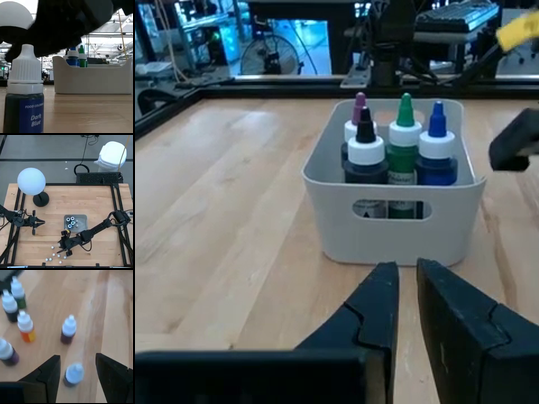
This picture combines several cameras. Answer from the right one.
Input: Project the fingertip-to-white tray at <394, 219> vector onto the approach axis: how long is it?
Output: Around 6.0 inches.
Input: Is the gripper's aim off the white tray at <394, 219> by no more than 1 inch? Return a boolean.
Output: False
